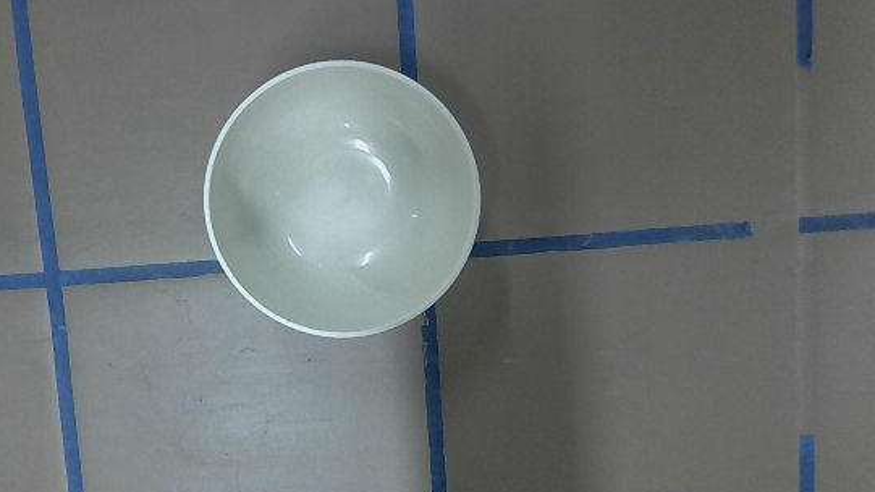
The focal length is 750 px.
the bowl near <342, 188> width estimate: 150 mm
